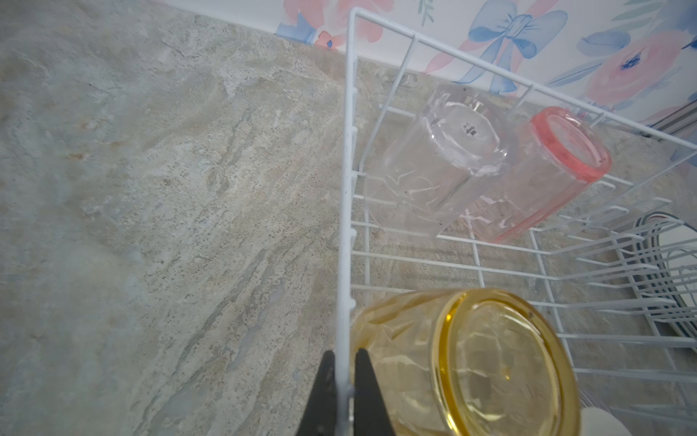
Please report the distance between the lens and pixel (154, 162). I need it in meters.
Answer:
Roughly 0.202 meters.
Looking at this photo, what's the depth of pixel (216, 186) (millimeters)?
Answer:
Close to 209 millimeters.
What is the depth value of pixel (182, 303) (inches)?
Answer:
That's 6.7 inches.
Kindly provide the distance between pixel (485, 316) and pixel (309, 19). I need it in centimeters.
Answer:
Roughly 37.6 centimeters.
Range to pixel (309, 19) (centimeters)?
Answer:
I'd say 32.1 centimeters.
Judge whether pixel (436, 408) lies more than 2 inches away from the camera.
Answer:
yes
